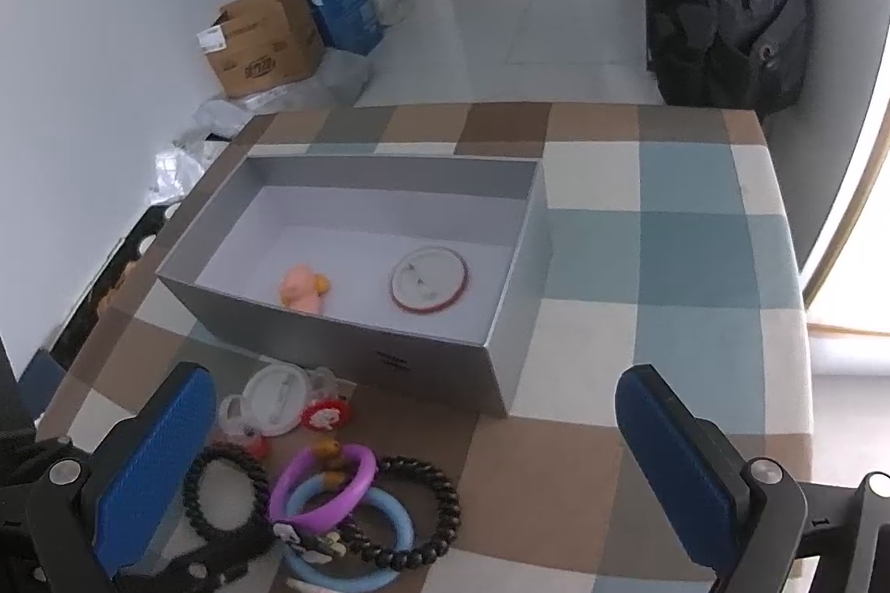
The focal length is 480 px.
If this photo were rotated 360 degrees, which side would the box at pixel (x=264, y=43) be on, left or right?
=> Left
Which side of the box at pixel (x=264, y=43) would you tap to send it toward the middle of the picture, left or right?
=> Left
